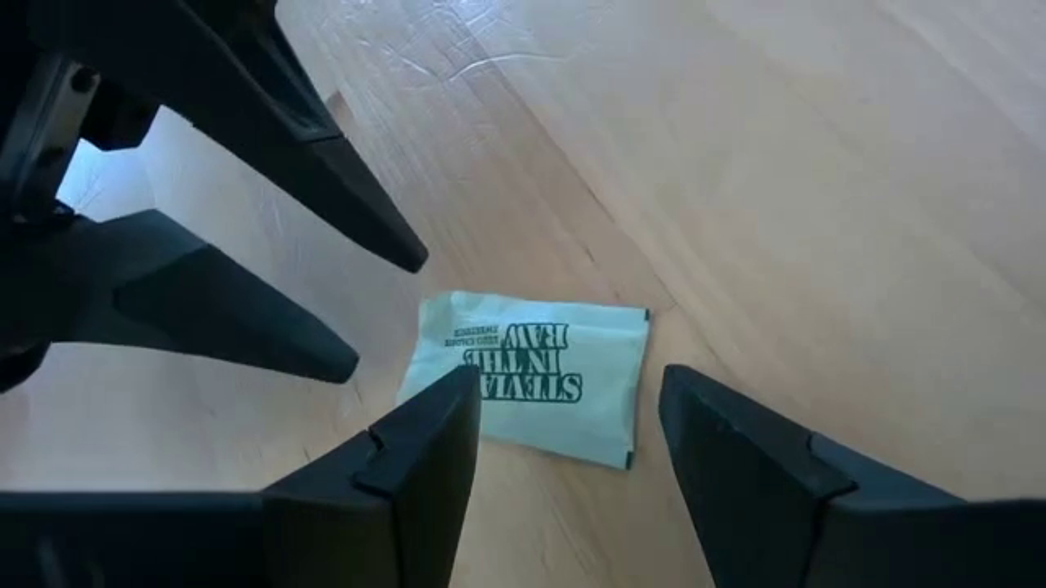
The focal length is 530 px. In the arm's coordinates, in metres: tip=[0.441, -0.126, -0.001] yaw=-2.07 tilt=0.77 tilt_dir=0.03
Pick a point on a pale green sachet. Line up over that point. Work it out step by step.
Pale green sachet: at (527, 374)
Spot straight below the gripper: (579, 391)
Gap right in the image: about -0.011 m
Gap up in the image: about 0.004 m
Image right, in the arm's axes = (cos(yaw), sin(yaw)) = (cos(-2.07), sin(-2.07)) = (-0.479, -0.878)
Image up, in the arm's axes = (-sin(yaw), cos(yaw)) = (0.878, -0.479)
Move = gap right * image right + gap up * image up = -0.011 * (-0.479, -0.878) + 0.004 * (0.878, -0.479) = (0.009, 0.008) m
New position = tip + move = (0.441, -0.126) + (0.009, 0.008) = (0.450, -0.118) m
Distance to move = sqrt(0.009^2 + 0.008^2) = 0.012 m
Lined up before moving (within 0.02 m)? 0.012 < 0.02, so yes
